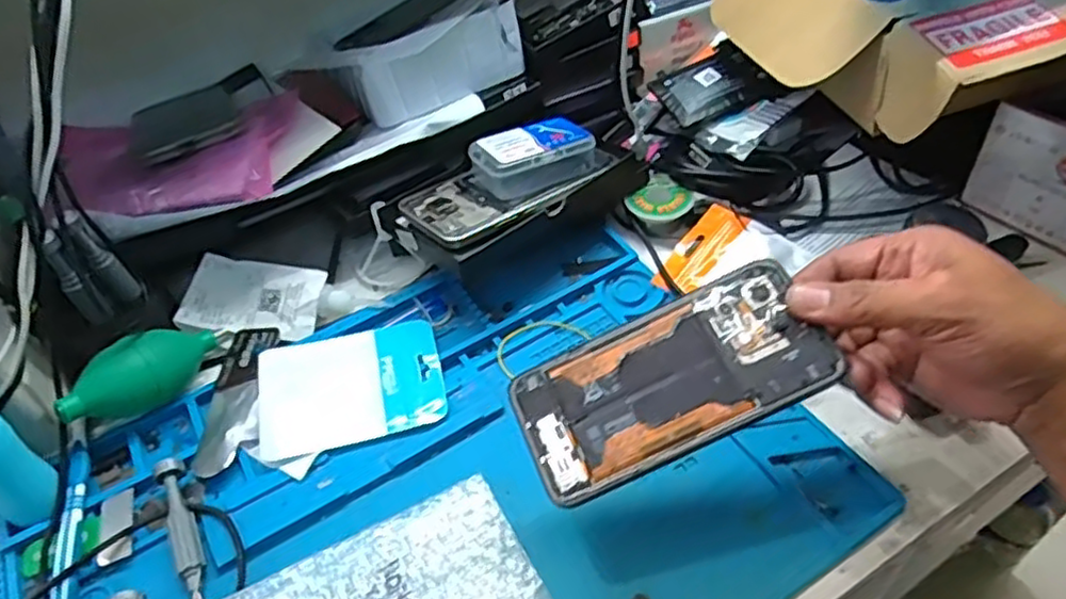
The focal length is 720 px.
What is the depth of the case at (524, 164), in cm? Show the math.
Edges: (474, 176), (595, 139)
True size ~ 9.5 cm
Size in the image = sqrt((595 - 474)**2 + (176 - 139)**2) = 127 px
Distance = focal length * true size / size in the image = 720 * 9.5 / 127 = 53.9 cm
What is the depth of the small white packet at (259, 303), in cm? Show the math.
Edges: (186, 290), (317, 310)
True size ~ 9.8 cm
Size in the image = sqrt((317 - 186)**2 + (310 - 290)**2) = 133 px
Distance = focal length * true size / size in the image = 720 * 9.8 / 133 = 53.1 cm
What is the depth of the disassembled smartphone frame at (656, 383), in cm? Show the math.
Edges: (538, 471), (825, 332)
True size ~ 16.6 cm
Size in the image = sqrt((825 - 538)**2 + (471 - 332)**2) = 319 px
Distance = focal length * true size / size in the image = 720 * 16.6 / 319 = 37.5 cm
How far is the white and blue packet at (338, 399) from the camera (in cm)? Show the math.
Edges: (257, 422), (445, 383)
True size ~ 12.8 cm
Size in the image = sqrt((445 - 257)**2 + (422 - 383)**2) = 192 px
Distance = focal length * true size / size in the image = 720 * 12.8 / 192 = 48.0 cm
